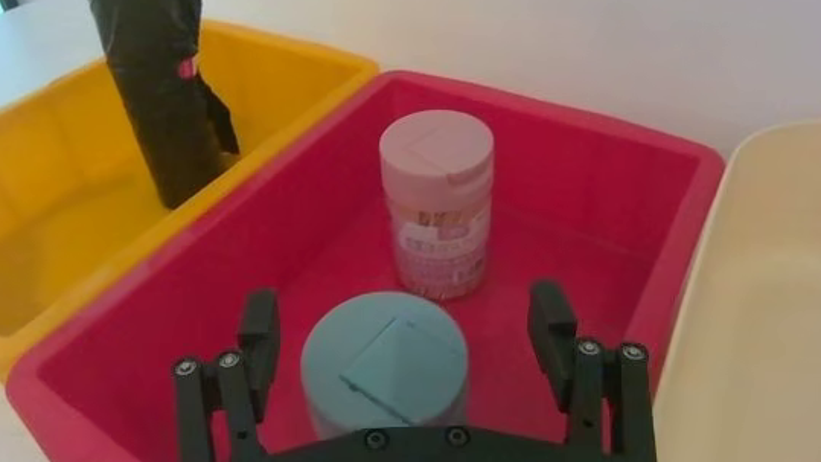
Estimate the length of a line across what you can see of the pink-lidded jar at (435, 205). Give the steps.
True span: about 4.5 cm
Edges: (387, 205), (491, 205)
Apparent span = 491 - 387 = 104 px
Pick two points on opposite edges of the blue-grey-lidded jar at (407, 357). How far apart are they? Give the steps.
True span: about 4.8 cm
Edges: (302, 370), (467, 351)
Apparent span = sqrt((467 - 302)^2 + (370 - 351)^2) = 166 px
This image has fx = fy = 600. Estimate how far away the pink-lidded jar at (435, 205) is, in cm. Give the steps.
Distance from the camera = focal length * true span / apparent span = 600 * 4.5 / 104 = 26.0 cm
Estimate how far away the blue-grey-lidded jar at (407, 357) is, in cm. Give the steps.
Distance from the camera = focal length * true span / apparent span = 600 * 4.8 / 166 = 17.3 cm
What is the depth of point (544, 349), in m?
0.16
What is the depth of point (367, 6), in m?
0.45
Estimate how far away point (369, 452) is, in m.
0.11
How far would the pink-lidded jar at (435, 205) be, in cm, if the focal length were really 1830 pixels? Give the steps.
Distance from the camera = focal length * true span / apparent span = 1830 * 4.5 / 104 = 79.2 cm
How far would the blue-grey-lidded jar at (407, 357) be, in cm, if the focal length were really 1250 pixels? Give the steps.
Distance from the camera = focal length * true span / apparent span = 1250 * 4.8 / 166 = 36.1 cm
